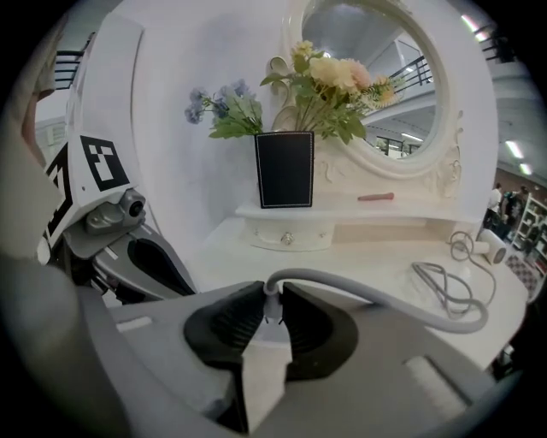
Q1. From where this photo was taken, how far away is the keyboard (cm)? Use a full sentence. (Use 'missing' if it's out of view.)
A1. missing

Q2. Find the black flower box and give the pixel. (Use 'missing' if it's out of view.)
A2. column 285, row 168

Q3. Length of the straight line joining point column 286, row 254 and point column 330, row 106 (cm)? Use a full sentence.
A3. Measured point to point, point column 286, row 254 and point column 330, row 106 are 28.1 centimetres apart.

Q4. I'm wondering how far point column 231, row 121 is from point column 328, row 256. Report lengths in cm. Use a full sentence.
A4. The Euclidean distance from point column 328, row 256 to point column 231, row 121 measures 31.7 centimetres.

